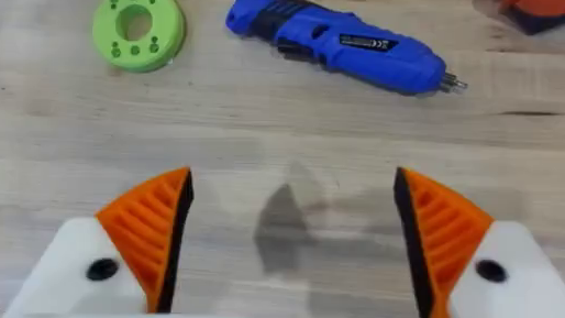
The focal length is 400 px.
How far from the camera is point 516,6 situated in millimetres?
358

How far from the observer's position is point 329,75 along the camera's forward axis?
393 mm

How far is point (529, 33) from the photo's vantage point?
377 millimetres

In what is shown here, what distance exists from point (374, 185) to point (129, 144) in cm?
24.4

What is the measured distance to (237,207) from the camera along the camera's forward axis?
387mm

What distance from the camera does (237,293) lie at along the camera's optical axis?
37.8 centimetres

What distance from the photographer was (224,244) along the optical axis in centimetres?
38.4

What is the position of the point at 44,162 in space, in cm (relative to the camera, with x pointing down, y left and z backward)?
(0.3, 24.1, -41.2)

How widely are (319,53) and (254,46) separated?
0.075 meters

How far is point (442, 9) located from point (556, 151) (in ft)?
0.561

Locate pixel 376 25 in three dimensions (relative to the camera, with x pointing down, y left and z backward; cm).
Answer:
(-13.1, -9.2, -39.3)

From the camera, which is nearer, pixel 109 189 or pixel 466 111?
pixel 466 111

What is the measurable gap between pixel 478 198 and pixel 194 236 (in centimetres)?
26.9

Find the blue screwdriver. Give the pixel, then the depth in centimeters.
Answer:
[342, 50], 35.5 centimeters

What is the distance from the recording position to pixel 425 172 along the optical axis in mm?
373

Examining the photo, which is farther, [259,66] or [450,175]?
[259,66]

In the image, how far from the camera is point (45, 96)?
0.420m
